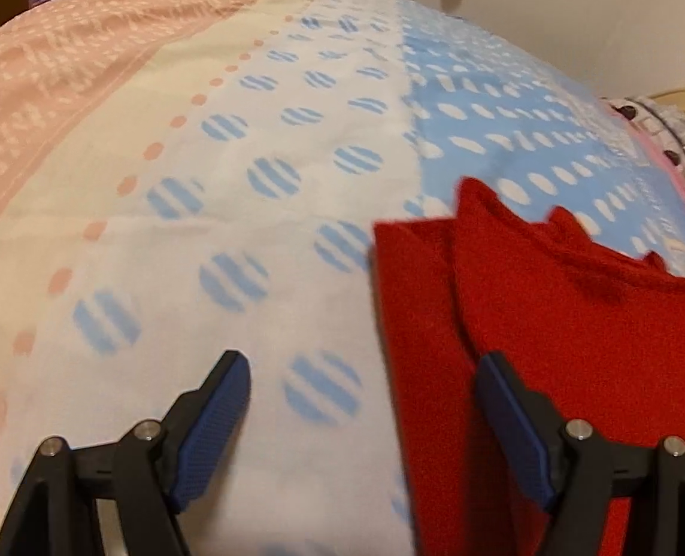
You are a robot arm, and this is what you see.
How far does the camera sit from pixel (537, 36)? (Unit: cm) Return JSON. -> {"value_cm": 141.4}
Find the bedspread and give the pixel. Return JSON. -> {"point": [191, 163]}
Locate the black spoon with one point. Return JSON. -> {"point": null}
